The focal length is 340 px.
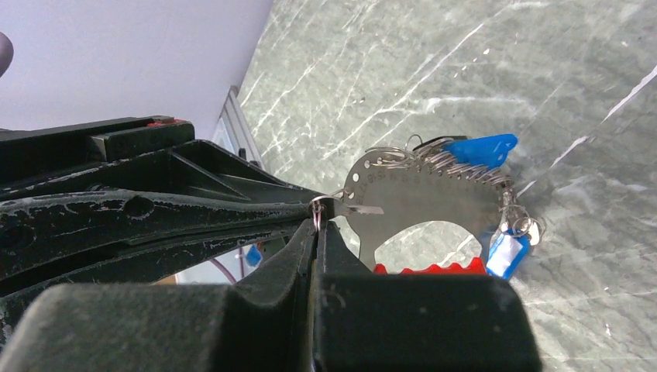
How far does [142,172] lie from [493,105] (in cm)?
24.6

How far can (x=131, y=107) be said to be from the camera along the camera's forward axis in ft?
2.045

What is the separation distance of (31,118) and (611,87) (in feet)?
2.524

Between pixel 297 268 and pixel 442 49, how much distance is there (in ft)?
0.913

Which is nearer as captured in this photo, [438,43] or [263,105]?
[438,43]

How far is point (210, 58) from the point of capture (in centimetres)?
61.8

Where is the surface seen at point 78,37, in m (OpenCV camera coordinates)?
(-0.389, -0.223, 0.505)

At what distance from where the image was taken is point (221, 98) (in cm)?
69.3

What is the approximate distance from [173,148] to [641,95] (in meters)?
0.261

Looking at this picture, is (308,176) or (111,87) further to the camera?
(111,87)

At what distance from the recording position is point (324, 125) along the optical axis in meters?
0.435

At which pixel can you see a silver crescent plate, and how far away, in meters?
(418,198), 0.187 meters

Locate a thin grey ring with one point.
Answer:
(318,205)

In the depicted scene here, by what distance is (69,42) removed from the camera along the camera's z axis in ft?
1.653

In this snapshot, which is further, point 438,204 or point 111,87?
point 111,87

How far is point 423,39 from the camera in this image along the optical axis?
318 millimetres

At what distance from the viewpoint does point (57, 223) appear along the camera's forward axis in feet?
0.343

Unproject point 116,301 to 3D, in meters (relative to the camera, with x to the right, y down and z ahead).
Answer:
(-0.021, 0.011, 0.032)

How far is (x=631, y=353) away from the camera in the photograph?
0.632 feet
